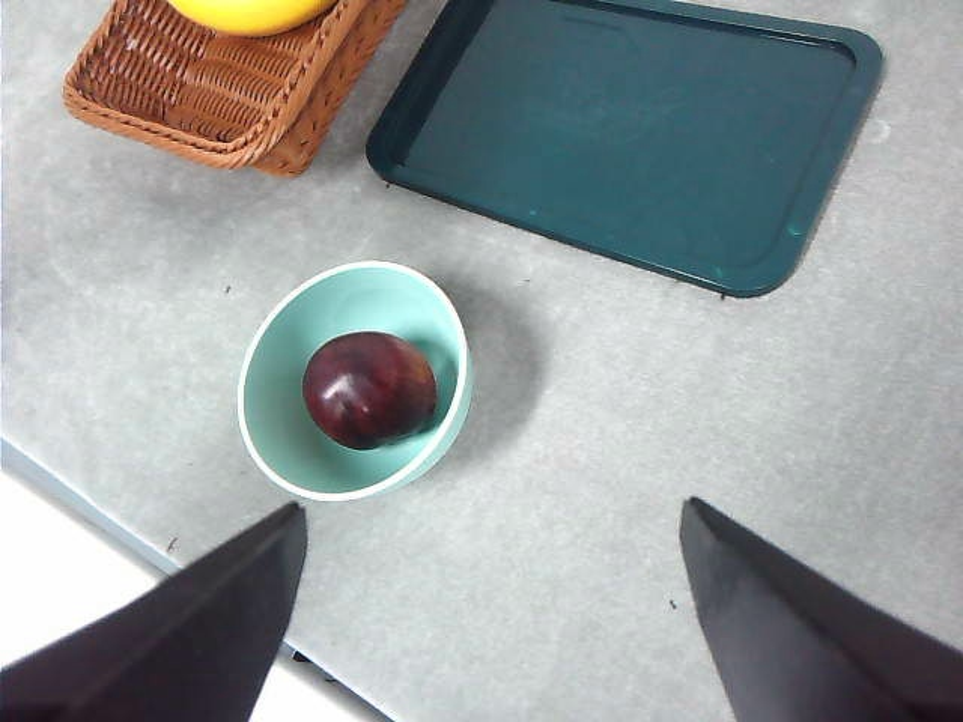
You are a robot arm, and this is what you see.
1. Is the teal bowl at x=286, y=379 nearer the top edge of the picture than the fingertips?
yes
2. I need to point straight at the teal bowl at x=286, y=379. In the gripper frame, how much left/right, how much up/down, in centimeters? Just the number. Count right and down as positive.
-11.2, 7.0
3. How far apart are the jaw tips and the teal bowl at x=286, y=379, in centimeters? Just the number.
26.7
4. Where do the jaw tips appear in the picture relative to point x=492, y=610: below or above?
above
